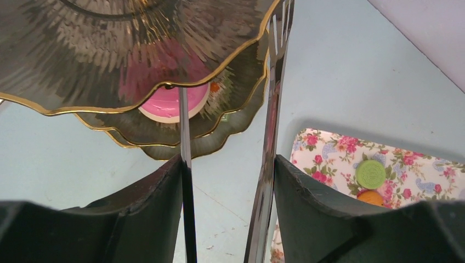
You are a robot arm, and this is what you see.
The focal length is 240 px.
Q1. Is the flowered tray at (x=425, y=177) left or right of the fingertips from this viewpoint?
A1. Right

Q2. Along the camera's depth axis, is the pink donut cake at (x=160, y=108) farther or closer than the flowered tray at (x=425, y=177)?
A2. Closer

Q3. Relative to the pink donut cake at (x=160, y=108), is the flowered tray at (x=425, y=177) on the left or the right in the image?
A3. Right

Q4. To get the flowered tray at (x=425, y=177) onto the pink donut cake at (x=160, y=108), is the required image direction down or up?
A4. Up

